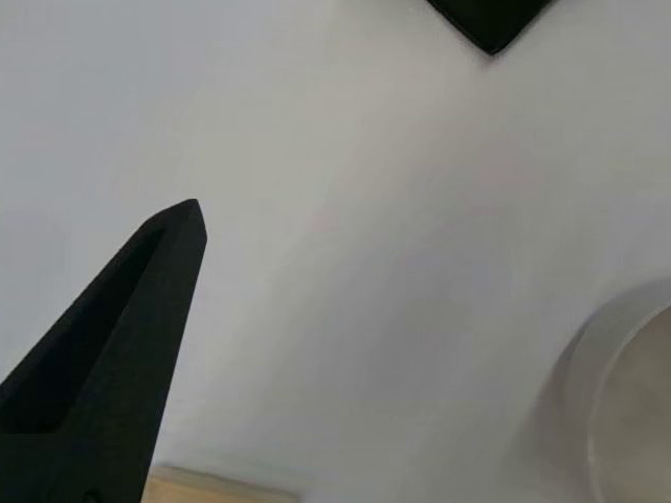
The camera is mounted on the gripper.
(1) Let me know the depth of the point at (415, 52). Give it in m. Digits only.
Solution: 0.276
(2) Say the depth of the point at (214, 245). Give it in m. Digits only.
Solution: 0.288
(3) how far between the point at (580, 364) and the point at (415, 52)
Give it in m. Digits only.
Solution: 0.146
